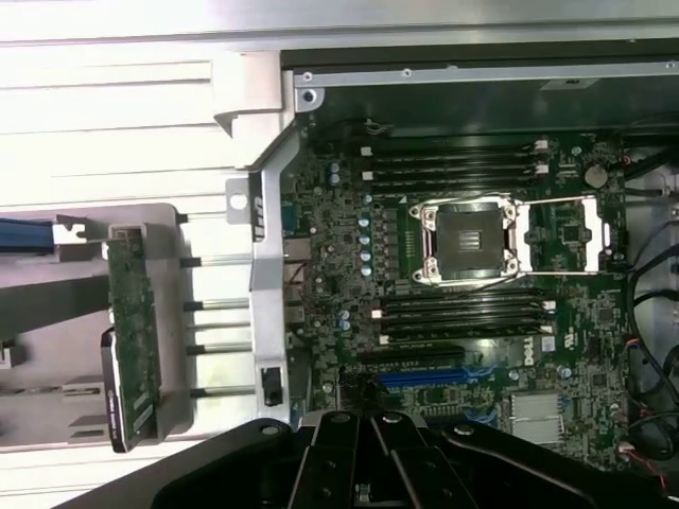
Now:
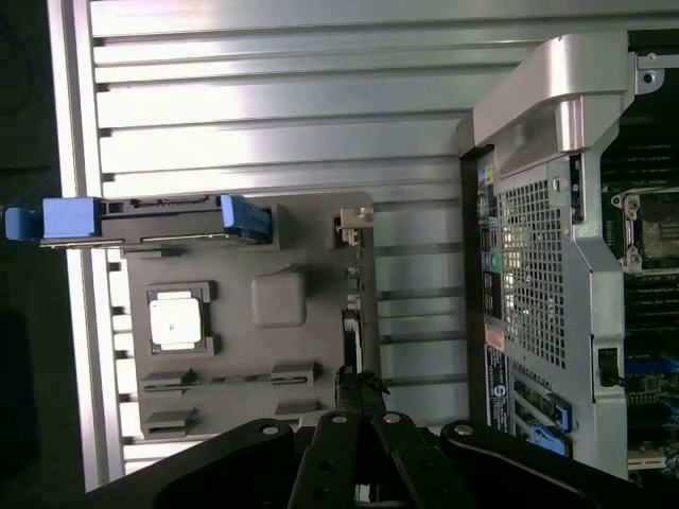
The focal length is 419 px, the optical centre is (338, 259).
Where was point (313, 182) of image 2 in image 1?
[118, 194]
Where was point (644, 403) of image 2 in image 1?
[447, 414]
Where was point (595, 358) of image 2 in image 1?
[258, 378]
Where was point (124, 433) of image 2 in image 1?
out of view
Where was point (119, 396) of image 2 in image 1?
out of view
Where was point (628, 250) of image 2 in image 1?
[425, 262]
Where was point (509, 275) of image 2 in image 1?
hidden
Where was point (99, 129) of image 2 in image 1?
out of view
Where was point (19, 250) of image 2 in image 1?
out of view
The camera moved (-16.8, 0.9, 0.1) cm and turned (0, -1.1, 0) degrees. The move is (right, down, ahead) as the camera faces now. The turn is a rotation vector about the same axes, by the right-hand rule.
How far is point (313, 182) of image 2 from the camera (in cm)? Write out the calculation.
Same point in image 1: (118, 194)
Lens distortion: small
Corrected for the turn = (118, 194) rotated by (0, 1.1, 0) degrees = (128, 195)
Disparity in x = 128 − 313 = -185 px
Pixels from centre = 128 − 338 = -210 px
Depth = (focal length × move right − pixels from centre × move ahead) ÷ disparity = (419 × (-16.8) − (-210) × 0.1) ÷ (-185) = (-7039.2 − (-21)) ÷ (-185) = -7018.2 ÷ (-185) = 37.9 cm
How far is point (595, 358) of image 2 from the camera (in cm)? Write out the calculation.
Same point in image 1: (258, 378)
Lens distortion: small
Corrected for the turn = (258, 378) rotated by (0, 1.1, 0) degrees = (266, 378)
Disparity in x = 266 − 595 = -329 px
Pixels from centre = 266 − 338 = -72 px
Depth = (focal length × move right − pixels from centre × move ahead) ÷ disparity = (419 × (-16.8) − (-72) × 0.1) ÷ (-329) = (-7039.2 − (-7.2)) ÷ (-329) = -7032 ÷ (-329) = 21.4 cm
